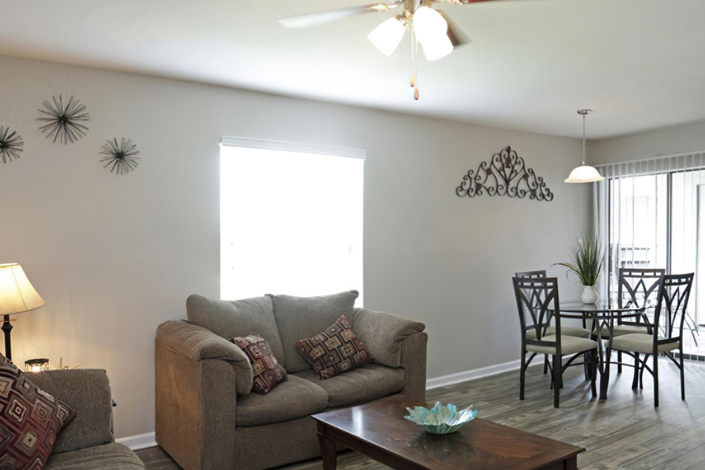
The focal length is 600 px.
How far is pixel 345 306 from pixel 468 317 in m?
1.66

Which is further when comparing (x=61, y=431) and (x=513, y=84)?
(x=513, y=84)

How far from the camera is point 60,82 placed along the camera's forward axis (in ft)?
13.1

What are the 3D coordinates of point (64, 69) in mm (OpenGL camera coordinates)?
(-1838, 1064, -4014)

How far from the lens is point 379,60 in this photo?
3.88 metres

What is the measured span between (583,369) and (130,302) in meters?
4.48

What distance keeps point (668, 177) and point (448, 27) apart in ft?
15.8

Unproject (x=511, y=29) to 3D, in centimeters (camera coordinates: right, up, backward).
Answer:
(89, 114, -328)

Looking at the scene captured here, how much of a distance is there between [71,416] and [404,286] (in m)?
3.25

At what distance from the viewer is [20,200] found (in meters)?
3.87

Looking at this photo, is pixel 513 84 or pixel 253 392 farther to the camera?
pixel 513 84

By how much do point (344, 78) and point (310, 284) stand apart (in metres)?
1.72

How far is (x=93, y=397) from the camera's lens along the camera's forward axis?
283cm

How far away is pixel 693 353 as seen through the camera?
20.0ft

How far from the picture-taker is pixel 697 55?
377 centimetres

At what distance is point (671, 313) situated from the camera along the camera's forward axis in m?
5.17

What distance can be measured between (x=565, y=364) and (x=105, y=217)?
3.98m

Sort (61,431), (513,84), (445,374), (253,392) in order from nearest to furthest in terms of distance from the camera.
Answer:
(61,431) → (253,392) → (513,84) → (445,374)

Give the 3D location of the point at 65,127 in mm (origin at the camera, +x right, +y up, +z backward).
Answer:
(-1830, 687, -4009)

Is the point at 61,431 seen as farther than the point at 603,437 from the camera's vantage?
No

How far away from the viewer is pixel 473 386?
554 cm

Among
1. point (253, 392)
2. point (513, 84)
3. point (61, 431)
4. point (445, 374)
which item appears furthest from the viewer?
point (445, 374)

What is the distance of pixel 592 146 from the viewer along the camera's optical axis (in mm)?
7120
